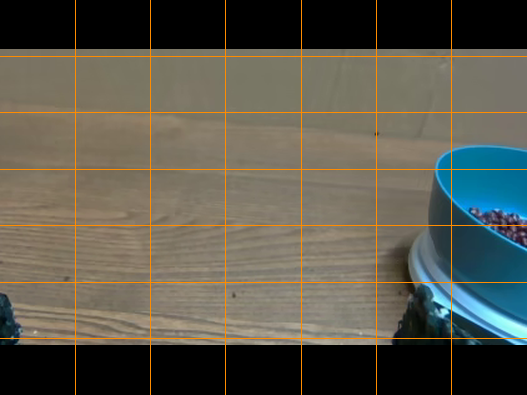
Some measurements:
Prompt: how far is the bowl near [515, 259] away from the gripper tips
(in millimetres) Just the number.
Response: 234

